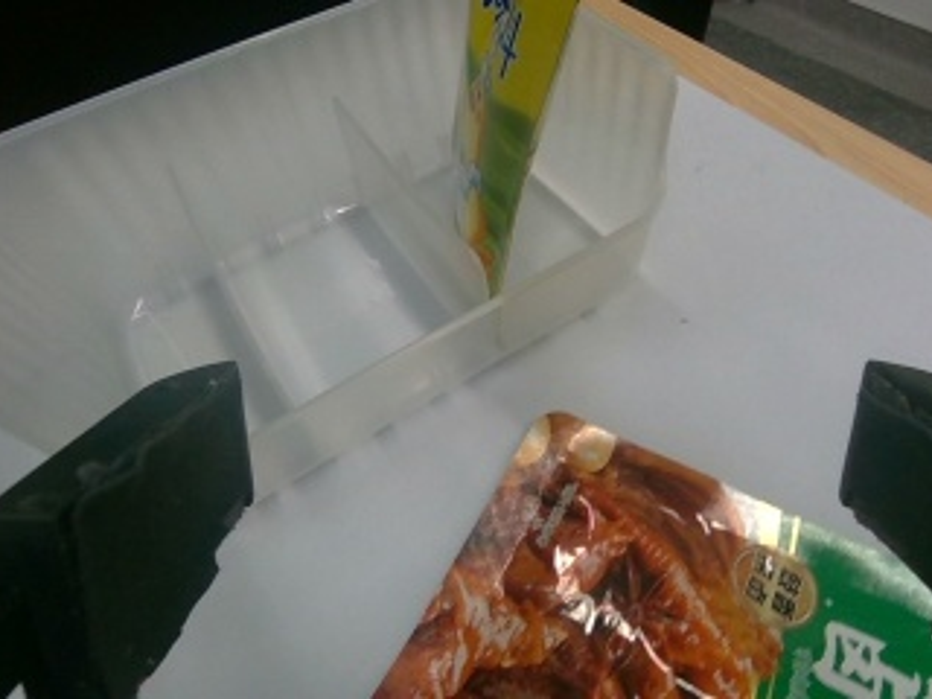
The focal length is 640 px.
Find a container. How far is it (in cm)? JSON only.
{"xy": [202, 222], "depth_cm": 28.6}
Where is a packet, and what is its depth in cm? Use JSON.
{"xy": [639, 586], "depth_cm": 19.7}
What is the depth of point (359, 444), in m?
0.246
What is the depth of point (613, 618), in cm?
19.1
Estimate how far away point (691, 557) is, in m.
0.202
